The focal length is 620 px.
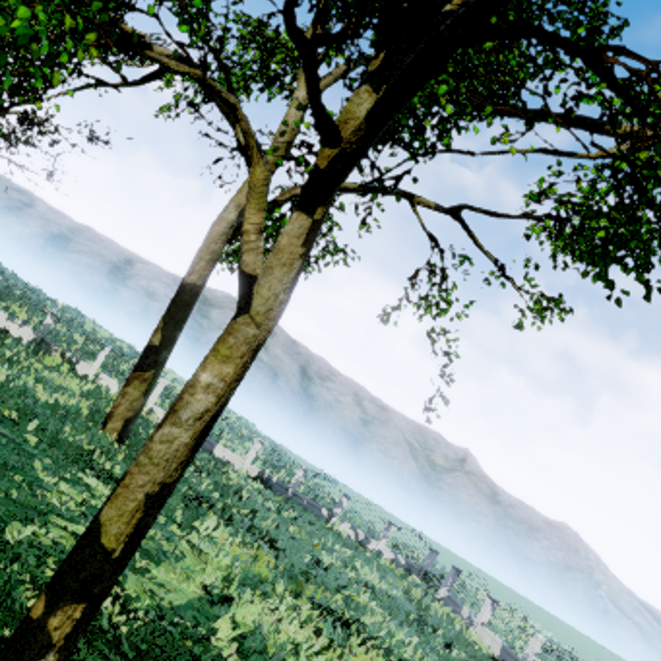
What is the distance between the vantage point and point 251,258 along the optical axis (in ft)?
29.7

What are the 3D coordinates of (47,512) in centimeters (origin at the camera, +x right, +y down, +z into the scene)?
(-649, 415, 1349)

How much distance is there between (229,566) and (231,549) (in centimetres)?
104

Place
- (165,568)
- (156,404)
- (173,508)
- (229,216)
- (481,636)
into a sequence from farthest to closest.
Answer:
(156,404) > (481,636) > (229,216) > (173,508) > (165,568)

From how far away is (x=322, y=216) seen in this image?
366 inches

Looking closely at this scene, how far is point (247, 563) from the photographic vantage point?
18812 millimetres

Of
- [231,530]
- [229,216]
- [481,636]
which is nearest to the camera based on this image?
[231,530]

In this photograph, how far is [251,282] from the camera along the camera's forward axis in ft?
29.5

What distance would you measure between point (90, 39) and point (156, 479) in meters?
5.80

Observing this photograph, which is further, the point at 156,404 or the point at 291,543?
the point at 156,404

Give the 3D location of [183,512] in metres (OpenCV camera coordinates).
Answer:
(-4.86, 5.83, 19.79)

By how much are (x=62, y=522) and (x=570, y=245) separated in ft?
79.2

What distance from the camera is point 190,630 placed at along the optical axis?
1282cm

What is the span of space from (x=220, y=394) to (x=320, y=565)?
18.4 meters

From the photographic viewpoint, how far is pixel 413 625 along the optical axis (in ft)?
85.6

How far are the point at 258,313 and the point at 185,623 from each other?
24.6ft

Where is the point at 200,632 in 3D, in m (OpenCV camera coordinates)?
(-2.82, 6.30, 13.08)

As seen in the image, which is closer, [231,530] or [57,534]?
[57,534]

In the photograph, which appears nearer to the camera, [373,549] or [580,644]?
[373,549]

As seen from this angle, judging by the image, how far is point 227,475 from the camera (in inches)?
1151

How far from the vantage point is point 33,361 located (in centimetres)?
2491

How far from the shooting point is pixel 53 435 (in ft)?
59.0

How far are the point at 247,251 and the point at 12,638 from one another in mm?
6020
